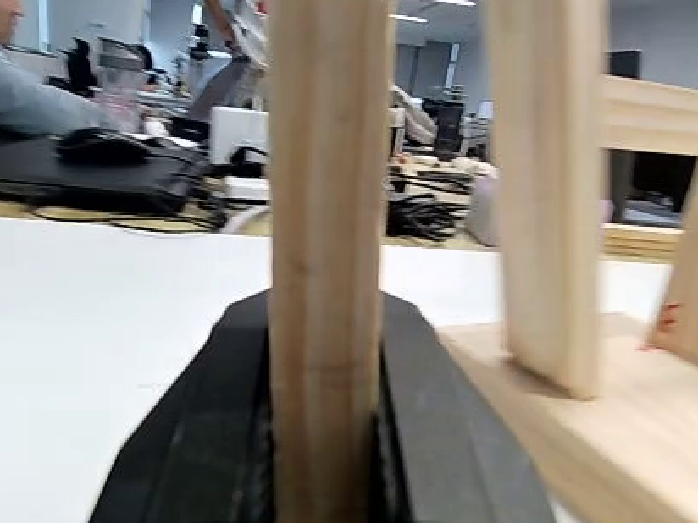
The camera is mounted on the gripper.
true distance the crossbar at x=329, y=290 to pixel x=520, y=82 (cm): 16
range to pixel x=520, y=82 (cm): 19
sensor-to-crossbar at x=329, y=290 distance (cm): 6
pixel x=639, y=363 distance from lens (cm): 26
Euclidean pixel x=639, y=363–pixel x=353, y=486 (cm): 24
